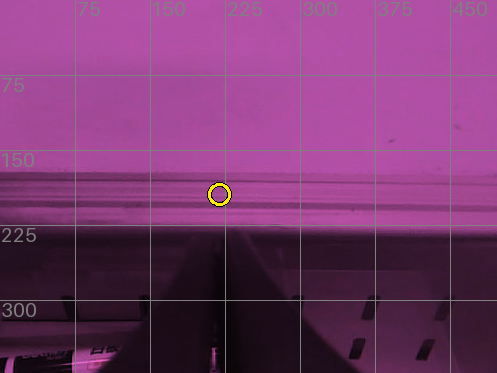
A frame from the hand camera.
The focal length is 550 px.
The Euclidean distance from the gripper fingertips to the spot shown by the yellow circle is 78 mm.
